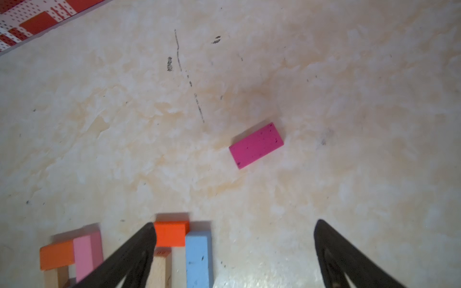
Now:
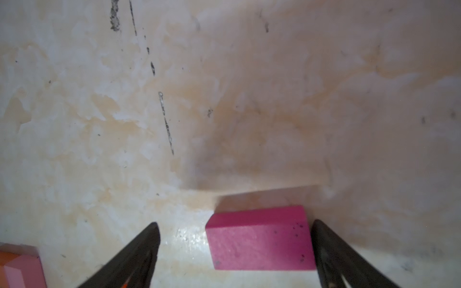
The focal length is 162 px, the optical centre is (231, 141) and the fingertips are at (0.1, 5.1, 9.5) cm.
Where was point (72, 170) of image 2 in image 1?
[137, 151]
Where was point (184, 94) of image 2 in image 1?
[208, 92]
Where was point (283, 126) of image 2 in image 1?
[256, 95]
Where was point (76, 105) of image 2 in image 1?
[143, 111]
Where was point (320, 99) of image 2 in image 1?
[268, 81]
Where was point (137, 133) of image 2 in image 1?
[182, 117]
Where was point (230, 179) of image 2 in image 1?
[236, 126]
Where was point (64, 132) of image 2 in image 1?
[134, 128]
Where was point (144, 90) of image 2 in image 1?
[186, 94]
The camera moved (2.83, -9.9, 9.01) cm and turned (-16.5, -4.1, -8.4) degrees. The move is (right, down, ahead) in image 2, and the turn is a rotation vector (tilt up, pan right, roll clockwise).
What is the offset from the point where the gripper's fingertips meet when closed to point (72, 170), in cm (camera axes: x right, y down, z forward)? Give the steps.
In image 1: (137, 151)
Lens distortion: small
With the camera's turn undone = (137, 151) rotated by (16.5, 4.1, 8.4) degrees = (152, 91)
Shift in x = 152 − 72 = 80 px
Pixels from centre = 152 − 231 = -79 px
Depth = (focal length × move right − pixels from centre × move ahead) / shift = (162 × 2.83 − (-79) × 9.01) / 80 = (458.46 − (-711.79)) / 80 = 1170.25 / 80 = 14.6 cm
Right of the camera ≈ -14.5 cm
Down from the camera ≈ 2.4 cm
Offset = (right, down, depth) − fingertips = (-14.5, 2.4, 14.6) − (0.1, 5.1, 9.5) = (-14.6, -2.7, 5.1) cm
Is that point where the fingertips would close? no
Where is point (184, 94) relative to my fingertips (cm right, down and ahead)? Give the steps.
In image 1: (208, 92)
Lens distortion: small
With the camera's turn undone = (208, 92) rotated by (16.5, 4.1, 8.4) degrees = (229, 33)
Shift in y = 33 − 94 = -61 px
Pixels from centre = 33 − 141 = -108 px
Depth = (focal length × move down − pixels from centre × move ahead) / shift = (162 × (-9.9) − (-108) × 9.01) / (-61) = (-1603.8 − (-973.08)) / (-61) = -630.72 / (-61) = 10.3 cm
Right of the camera ≈ -3.0 cm
Down from the camera ≈ -2.8 cm
Offset = (right, down, depth) − fingertips = (-3.0, -2.8, 10.3) − (0.1, 5.1, 9.5) = (-3.1, -7.9, 0.8) cm
Is that point where the fingertips would close? no
